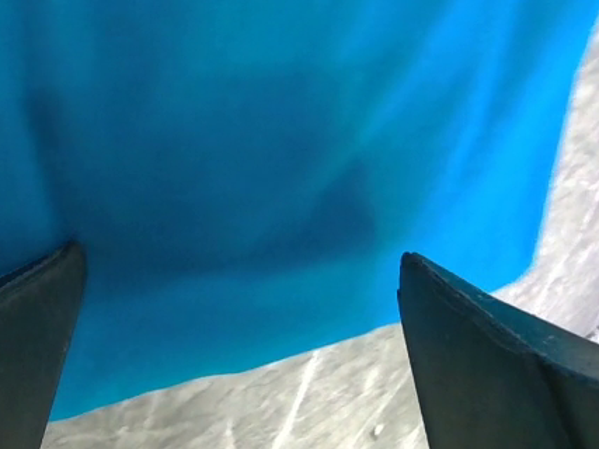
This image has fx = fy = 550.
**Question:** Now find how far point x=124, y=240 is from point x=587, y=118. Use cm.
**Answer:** About 28.2 cm apart.

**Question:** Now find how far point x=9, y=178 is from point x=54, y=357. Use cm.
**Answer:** About 4.3 cm apart.

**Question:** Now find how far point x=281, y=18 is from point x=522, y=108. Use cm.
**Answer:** About 11.6 cm apart.

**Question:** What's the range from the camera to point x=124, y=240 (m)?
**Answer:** Estimated at 0.144 m.

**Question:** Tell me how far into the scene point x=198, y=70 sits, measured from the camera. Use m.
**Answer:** It's about 0.135 m away.

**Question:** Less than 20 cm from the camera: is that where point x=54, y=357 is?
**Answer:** Yes.

